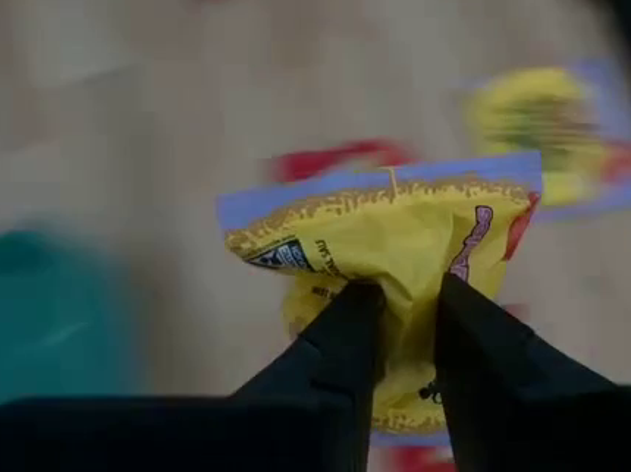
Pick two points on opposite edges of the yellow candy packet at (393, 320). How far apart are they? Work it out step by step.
Real size ≈ 6.2 cm
Edges: (377, 170), (406, 433)
Apparent size = sqrt((406 - 377)^2 + (433 - 170)^2) = 265 px
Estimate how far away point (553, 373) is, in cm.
6.2
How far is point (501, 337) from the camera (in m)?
0.073
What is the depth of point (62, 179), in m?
0.234
